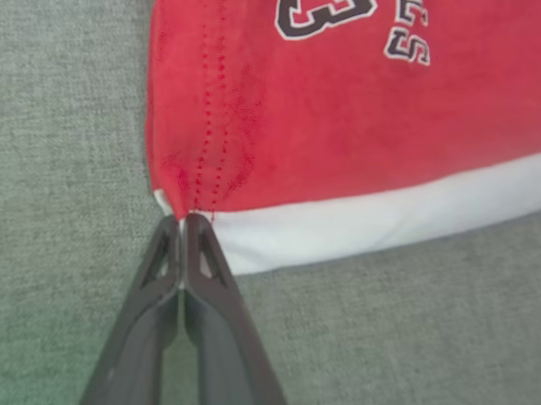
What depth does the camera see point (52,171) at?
roughly 95 millimeters
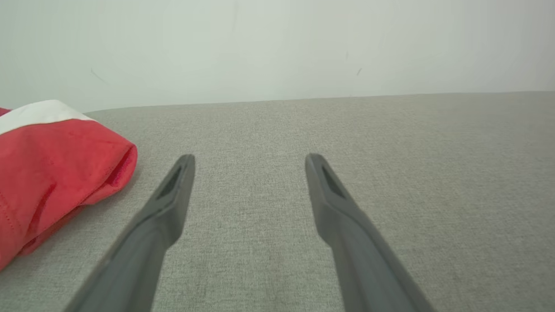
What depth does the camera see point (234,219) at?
roughly 236 millimeters
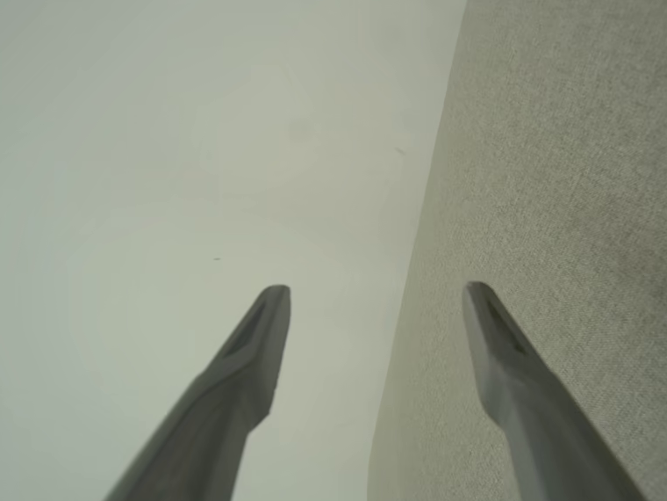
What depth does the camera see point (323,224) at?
roughly 654 millimeters
